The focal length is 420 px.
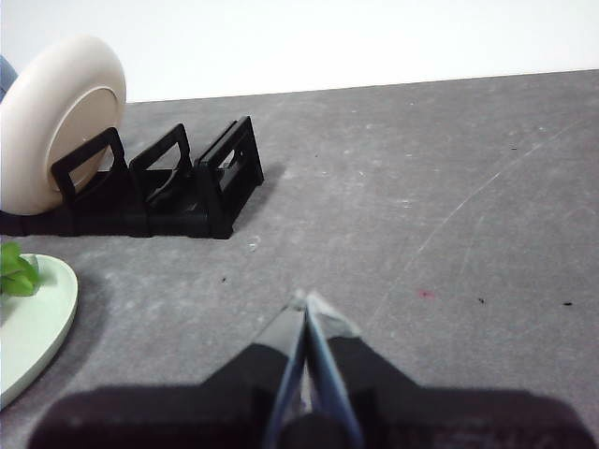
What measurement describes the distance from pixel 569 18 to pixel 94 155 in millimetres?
678

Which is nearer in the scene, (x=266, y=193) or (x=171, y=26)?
(x=266, y=193)

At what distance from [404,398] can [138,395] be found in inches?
1.38

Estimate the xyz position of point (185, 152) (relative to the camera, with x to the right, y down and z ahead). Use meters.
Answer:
(-0.137, -0.080, 0.479)

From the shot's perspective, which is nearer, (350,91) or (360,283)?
(360,283)

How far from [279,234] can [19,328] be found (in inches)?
8.61

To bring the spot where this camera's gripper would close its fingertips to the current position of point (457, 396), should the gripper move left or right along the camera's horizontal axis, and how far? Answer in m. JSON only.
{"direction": "right", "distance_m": 0.020}

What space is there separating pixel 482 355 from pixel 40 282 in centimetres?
34.8

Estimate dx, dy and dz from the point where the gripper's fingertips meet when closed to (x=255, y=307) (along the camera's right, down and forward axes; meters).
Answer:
(-0.038, 0.037, 0.181)

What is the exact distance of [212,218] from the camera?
15.38 inches

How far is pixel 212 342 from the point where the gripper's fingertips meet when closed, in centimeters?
18.0

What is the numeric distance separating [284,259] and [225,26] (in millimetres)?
533

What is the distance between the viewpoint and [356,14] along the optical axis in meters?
0.677

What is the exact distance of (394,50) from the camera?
695 millimetres

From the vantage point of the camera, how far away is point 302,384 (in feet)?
0.816

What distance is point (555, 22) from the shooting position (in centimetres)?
62.9

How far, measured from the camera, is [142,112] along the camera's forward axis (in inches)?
30.97

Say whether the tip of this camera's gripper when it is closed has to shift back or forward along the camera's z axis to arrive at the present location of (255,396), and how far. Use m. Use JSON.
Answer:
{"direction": "back", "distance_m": 0.076}

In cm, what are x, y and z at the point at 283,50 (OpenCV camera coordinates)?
(-4.1, -29.7, 73.0)

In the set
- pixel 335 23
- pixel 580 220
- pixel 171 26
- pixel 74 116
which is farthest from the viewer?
pixel 171 26

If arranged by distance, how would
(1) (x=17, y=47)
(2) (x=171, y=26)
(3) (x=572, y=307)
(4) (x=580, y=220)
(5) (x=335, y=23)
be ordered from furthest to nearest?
(1) (x=17, y=47) → (2) (x=171, y=26) → (5) (x=335, y=23) → (4) (x=580, y=220) → (3) (x=572, y=307)

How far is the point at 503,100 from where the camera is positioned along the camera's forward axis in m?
0.593

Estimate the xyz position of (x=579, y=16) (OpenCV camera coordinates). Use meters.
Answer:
(0.401, -0.305, 0.618)

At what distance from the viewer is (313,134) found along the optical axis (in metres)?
0.588

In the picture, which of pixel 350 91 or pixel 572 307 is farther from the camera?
pixel 350 91

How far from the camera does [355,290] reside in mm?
315

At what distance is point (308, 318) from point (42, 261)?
1.110 ft
